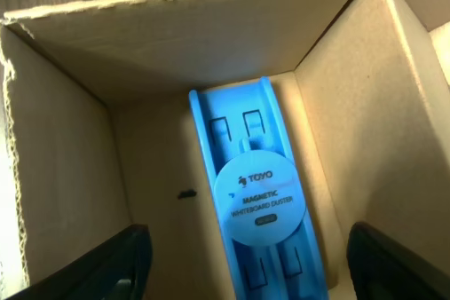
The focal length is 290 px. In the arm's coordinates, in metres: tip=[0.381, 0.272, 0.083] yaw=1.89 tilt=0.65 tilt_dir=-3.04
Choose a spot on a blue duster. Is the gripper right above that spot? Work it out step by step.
Blue duster: pixel (258, 212)
Going straight down, the gripper lands at: (227, 226)
Error right in the picture ≈ 0.017 m
Error up in the picture ≈ 0.007 m
Picture right, in the arm's axes = (cos(yaw), sin(yaw)) = (cos(1.89), sin(1.89)) = (-0.314, 0.949)
Picture up, in the arm's axes = (-sin(yaw), cos(yaw)) = (-0.949, -0.314)
Move = error right * picture right + error up * picture up = 0.017 * (-0.314, 0.949) + 0.007 * (-0.949, -0.314) = (-0.012, 0.014) m
New position = tip + move = (0.381, 0.272) + (-0.012, 0.014) = (0.369, 0.286) m
Length of the move = sqrt((-0.012)^2 + 0.014^2) = 0.018 m
Lined up (within 0.02 m)? 0.018 < 0.02, so yes
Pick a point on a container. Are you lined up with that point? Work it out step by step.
Container: pixel (64, 114)
Going straight down, the gripper lands at: (227, 226)
Error right in the picture ≈ -0.072 m
Error up in the picture ≈ 0.048 m
Picture right, in the arm's axes = (cos(yaw), sin(yaw)) = (cos(1.89), sin(1.89)) = (-0.314, 0.949)
Picture up, in the arm's axes = (-sin(yaw), cos(yaw)) = (-0.949, -0.314)
Move = error right * picture right + error up * picture up = -0.072 * (-0.314, 0.949) + 0.048 * (-0.949, -0.314) = (-0.023, -0.083) m
New position = tip + move = (0.381, 0.272) + (-0.023, -0.083) = (0.358, 0.189) m
Length of the move = sqrt((-0.023)^2 + (-0.083)^2) = 0.086 m
Lined up (within 0.02 m)? 0.086 >= 0.02, so no
